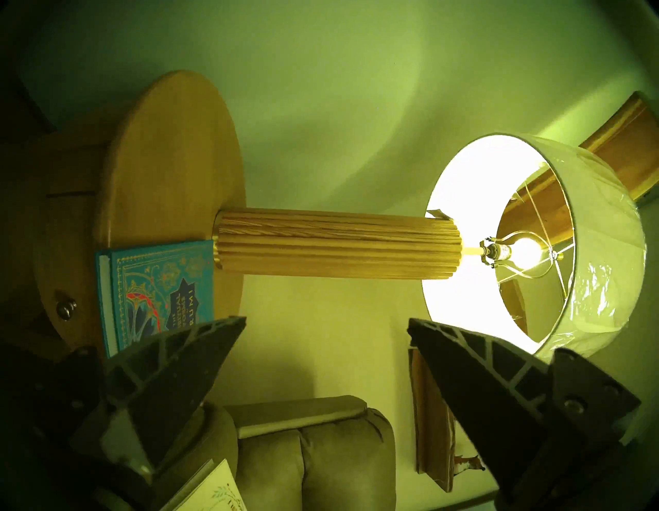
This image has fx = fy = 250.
- i need the depth for the surface at 116,247
(in m)
- 0.177 meters.
- i need the depth for the surface at 349,119
(in m)
- 0.598 meters.
- i need the depth for the surface at 262,157
(in m)
- 0.743 meters.
- i need the depth for the surface at 344,495
(in m)
- 0.558 meters.
- i need the depth for the surface at 544,326
(in m)
- 1.341 meters.
